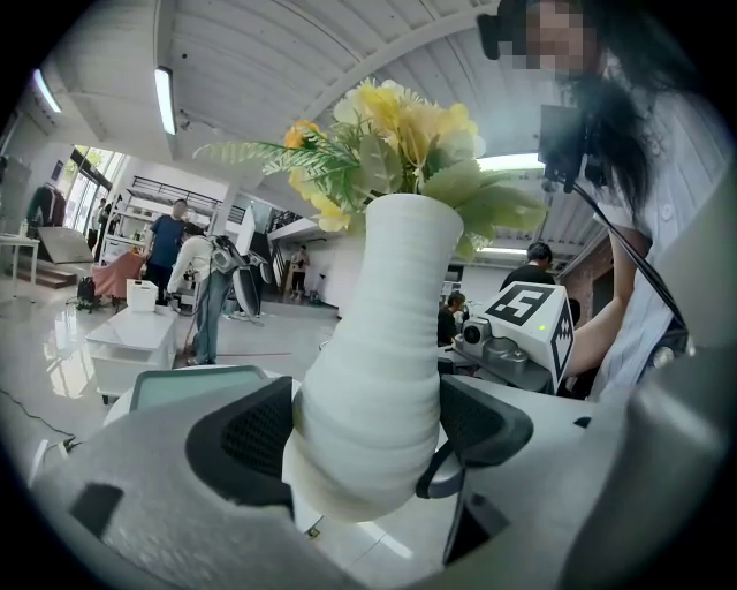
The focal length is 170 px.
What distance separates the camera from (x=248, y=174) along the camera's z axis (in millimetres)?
2712

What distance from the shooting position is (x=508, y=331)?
0.123 m

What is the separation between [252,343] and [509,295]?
2638 millimetres

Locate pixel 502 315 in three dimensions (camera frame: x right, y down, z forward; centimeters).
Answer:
(12.6, 2.0, 13.9)

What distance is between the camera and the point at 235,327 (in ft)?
7.748

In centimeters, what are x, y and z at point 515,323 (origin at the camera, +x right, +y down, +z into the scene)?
(12.3, 2.5, 11.9)

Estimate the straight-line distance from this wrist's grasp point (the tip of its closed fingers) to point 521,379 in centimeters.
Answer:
10.8

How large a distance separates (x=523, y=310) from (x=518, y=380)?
62 mm

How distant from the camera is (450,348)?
0.183m

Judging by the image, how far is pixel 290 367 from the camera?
1820mm

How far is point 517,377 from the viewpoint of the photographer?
100mm

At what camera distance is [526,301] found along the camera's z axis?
5.06 inches

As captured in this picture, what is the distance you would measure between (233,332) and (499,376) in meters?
2.989

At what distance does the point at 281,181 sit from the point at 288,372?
361.7 cm

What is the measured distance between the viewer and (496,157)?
1215mm

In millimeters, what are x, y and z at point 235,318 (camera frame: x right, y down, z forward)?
(-2482, 467, 2756)

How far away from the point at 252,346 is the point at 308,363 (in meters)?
0.775

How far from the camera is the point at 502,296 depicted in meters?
0.164

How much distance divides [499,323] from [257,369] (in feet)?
1.918
